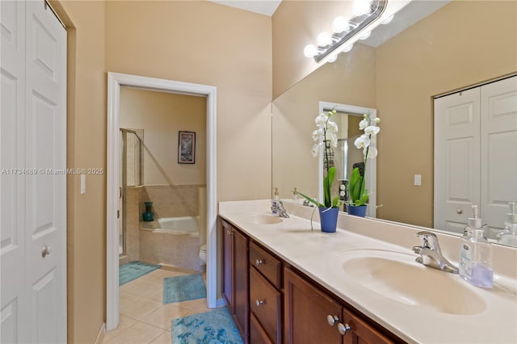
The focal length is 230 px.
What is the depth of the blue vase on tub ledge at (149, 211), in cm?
330.1
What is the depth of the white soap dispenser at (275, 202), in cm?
201.5
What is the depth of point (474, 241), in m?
0.70
